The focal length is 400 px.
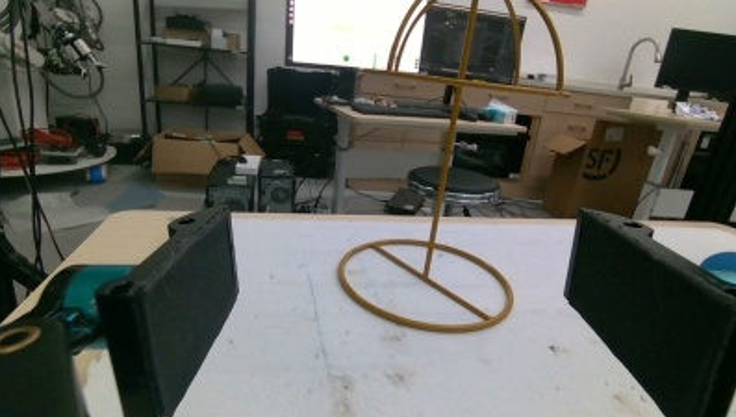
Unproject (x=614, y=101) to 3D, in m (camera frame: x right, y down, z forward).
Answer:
(1.742, -0.761, 2.852)

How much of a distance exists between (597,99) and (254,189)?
8.323 feet

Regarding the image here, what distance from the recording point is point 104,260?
1.239ft

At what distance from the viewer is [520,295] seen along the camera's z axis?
1.211ft

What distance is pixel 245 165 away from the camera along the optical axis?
1.646 metres

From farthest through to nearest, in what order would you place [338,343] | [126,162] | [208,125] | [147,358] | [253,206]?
1. [208,125]
2. [126,162]
3. [253,206]
4. [338,343]
5. [147,358]

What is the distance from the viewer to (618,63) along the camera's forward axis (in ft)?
10.777

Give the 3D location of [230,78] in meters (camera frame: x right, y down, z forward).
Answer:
(-1.062, -1.004, 3.087)

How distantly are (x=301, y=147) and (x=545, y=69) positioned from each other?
212.6 cm

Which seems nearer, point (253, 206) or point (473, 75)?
point (253, 206)

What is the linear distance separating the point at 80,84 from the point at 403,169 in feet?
7.997

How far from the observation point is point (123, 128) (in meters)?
2.949

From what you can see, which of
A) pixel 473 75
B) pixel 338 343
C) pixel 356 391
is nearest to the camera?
pixel 356 391

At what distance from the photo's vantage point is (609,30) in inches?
125.97

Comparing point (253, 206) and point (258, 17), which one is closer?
point (253, 206)

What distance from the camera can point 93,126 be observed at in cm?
269.6

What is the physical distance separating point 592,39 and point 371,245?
3588 millimetres

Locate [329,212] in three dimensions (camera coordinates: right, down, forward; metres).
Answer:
(-0.221, 0.021, 2.272)

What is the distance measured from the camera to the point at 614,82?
332.9cm

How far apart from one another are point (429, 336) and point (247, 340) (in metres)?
0.129

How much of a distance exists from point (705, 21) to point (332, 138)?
3.107m

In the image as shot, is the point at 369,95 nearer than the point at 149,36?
Yes

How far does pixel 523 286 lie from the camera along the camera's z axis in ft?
1.272
